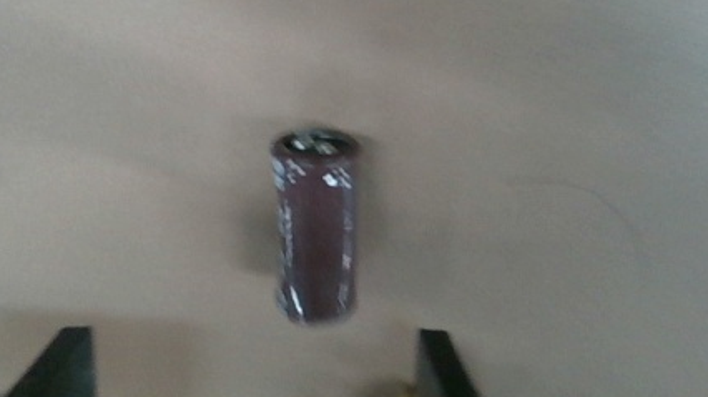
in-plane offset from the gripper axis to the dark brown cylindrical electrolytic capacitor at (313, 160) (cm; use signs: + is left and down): -1.6, -4.9
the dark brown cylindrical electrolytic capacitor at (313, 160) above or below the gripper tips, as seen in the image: above
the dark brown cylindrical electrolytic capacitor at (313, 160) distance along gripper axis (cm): 4.7
